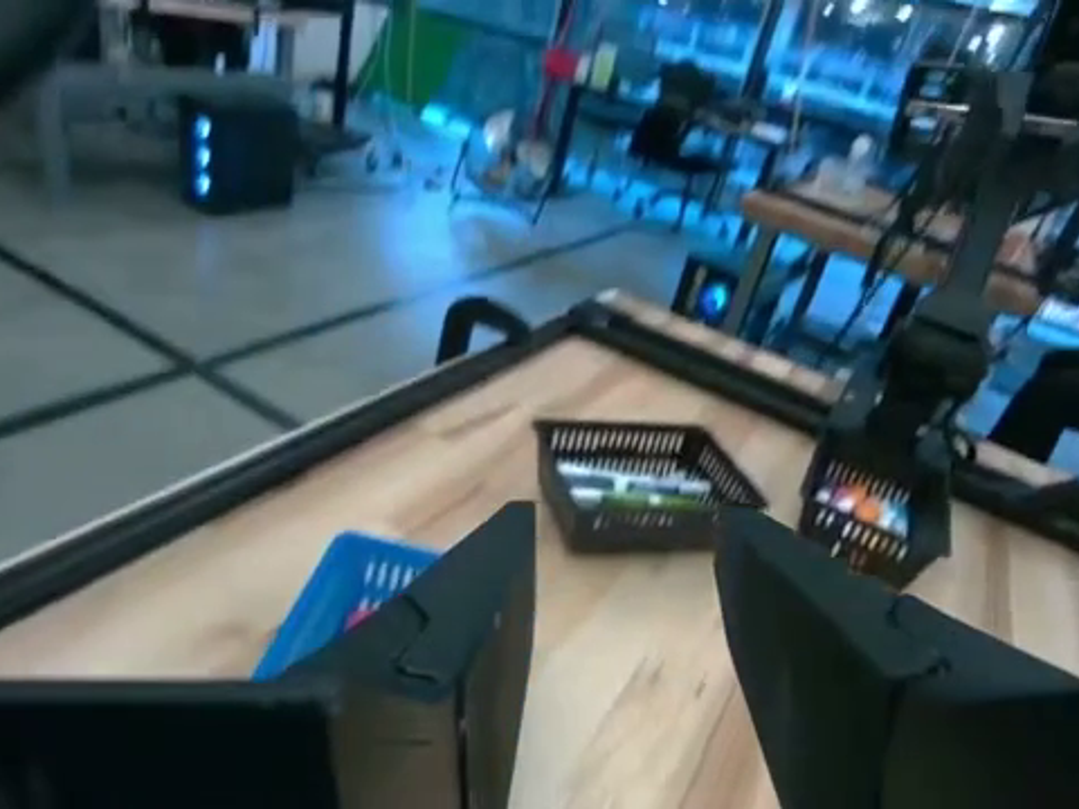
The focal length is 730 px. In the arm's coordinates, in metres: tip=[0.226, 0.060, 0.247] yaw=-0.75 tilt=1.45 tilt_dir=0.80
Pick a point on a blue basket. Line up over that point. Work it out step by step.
Blue basket: at (367, 569)
Spot straight below the gripper: below the image
Gap right in the image ≈ -0.080 m
Gap up in the image ≈ 0.225 m
Image right, in the arm's axes = (cos(yaw), sin(yaw)) = (cos(-0.75), sin(-0.75)) = (0.732, -0.682)
Image up, in the arm's axes = (-sin(yaw), cos(yaw)) = (0.682, 0.732)
Move = gap right × image right + gap up × image up = -0.080 × (0.732, -0.682) + 0.225 × (0.682, 0.732) = (0.095, 0.219) m
Goal = tip + move = (0.226, 0.060) + (0.095, 0.219) = (0.321, 0.279) m
Length of the move = √(0.095² + 0.219²) = 0.239 m
Lined up to begin with (within 0.02 m)? 0.239 ≥ 0.02, so no
